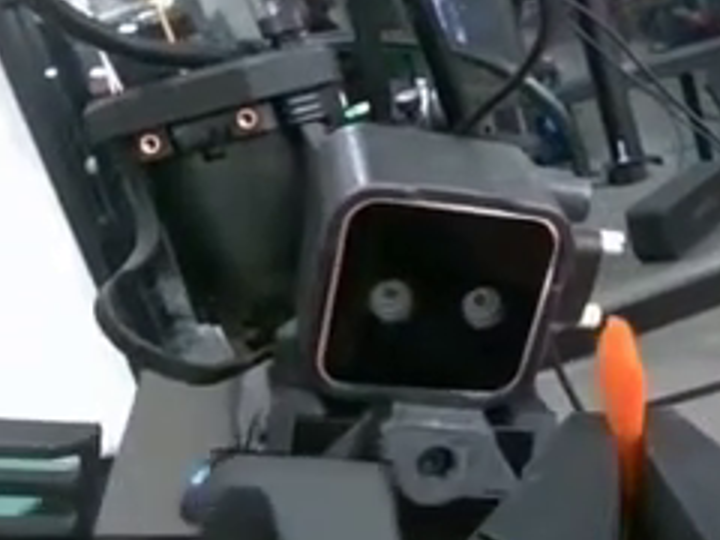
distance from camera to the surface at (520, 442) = 19.7 cm
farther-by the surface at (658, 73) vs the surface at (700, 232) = 252.6 cm
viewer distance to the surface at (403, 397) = 20.4 cm
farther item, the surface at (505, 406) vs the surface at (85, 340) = The surface at (85, 340)
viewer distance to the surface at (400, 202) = 18.7 cm
